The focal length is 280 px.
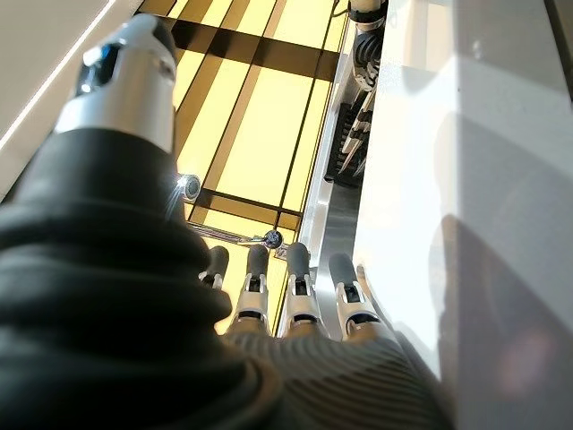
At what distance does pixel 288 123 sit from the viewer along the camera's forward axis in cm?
88.4

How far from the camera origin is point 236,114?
0.896m

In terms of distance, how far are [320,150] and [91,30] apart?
0.772 meters

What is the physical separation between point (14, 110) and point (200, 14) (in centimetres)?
65.0

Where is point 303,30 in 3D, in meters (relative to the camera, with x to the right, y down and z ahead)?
(0.122, -0.584, 0.979)

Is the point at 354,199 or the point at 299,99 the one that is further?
the point at 299,99

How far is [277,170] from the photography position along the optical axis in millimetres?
811

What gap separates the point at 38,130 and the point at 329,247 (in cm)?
82.1

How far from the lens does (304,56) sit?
94.8 cm

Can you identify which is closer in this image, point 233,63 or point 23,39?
point 23,39

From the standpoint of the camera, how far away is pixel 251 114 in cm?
89.4

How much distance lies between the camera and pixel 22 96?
0.713 meters

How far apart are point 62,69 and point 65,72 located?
0.013 metres

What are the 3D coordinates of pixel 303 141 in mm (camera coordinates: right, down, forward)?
(110, -174, 848)

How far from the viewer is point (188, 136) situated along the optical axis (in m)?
0.862

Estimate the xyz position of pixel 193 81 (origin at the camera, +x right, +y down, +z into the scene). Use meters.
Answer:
(-0.257, -0.405, 0.971)

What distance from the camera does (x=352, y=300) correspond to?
11.0 centimetres

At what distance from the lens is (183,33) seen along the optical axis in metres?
1.025

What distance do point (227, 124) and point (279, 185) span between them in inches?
10.47

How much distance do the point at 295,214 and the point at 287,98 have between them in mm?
434
